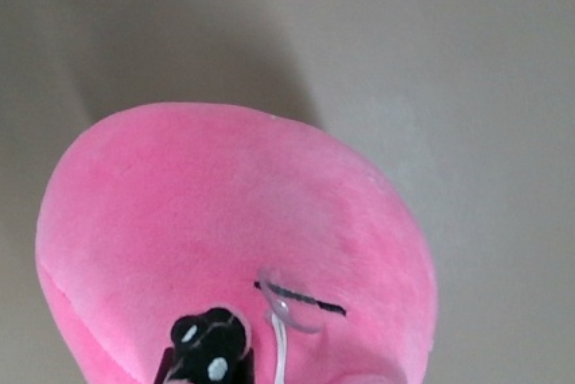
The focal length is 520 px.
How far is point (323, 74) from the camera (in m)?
0.433
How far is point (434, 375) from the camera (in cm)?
47.8
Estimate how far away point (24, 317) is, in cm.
50.9
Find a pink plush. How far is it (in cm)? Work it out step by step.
Location: (178, 205)
Edges: (36, 233), (435, 297)
Apparent span = √((435 − 36)² + (297 − 233)²) = 404 px
Actual span ≈ 15.3 cm
Distance = focal length × actual span ÷ apparent span = 520 × 15.3 ÷ 404 = 19.7 cm
